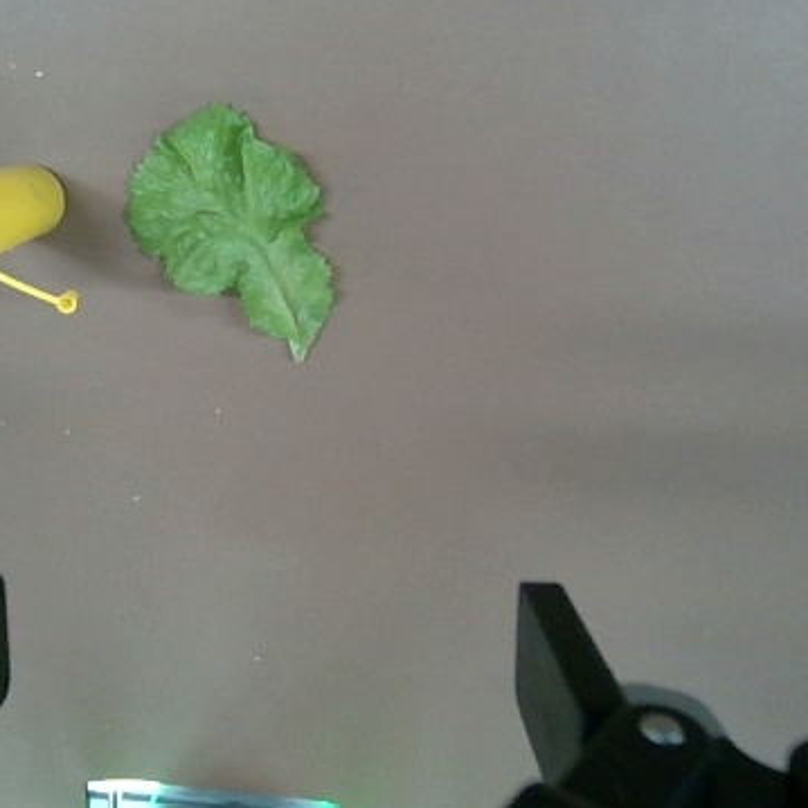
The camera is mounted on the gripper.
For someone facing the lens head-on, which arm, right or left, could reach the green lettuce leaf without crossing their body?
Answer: right
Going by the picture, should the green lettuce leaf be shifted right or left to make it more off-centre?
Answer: left
